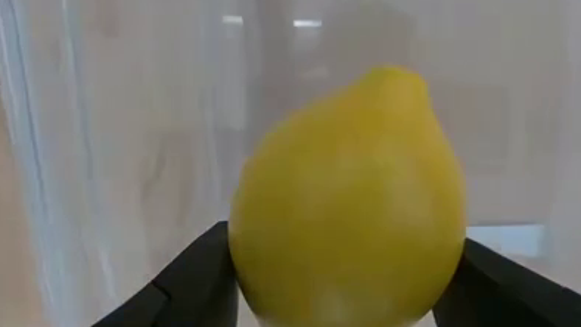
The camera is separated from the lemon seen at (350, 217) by 8 centimetres.
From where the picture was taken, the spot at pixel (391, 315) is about 8 centimetres away.
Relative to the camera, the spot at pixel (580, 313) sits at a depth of 7 centimetres.
